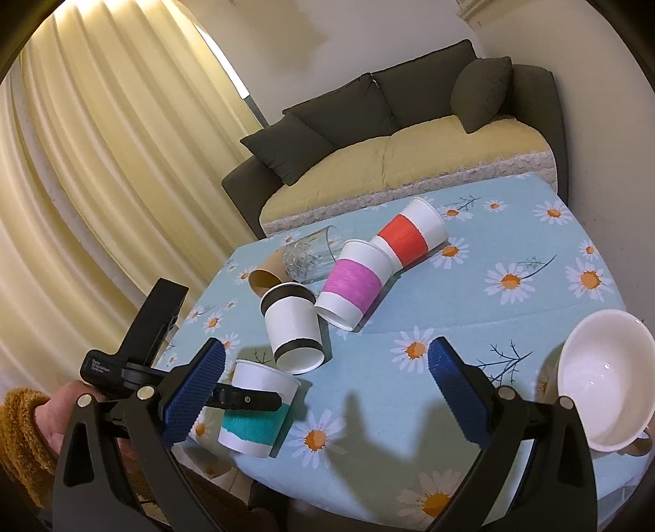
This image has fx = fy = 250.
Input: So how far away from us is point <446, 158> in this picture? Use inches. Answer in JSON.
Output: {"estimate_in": 24.8}
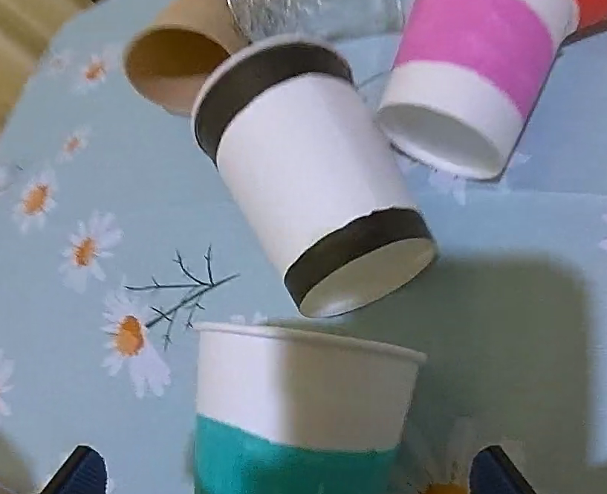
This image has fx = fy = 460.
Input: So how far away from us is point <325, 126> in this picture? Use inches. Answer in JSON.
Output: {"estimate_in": 5.9}
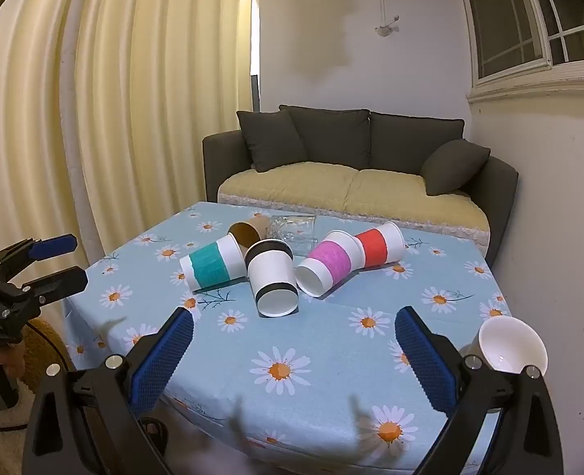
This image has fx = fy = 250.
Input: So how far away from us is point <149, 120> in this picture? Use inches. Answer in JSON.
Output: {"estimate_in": 35.1}
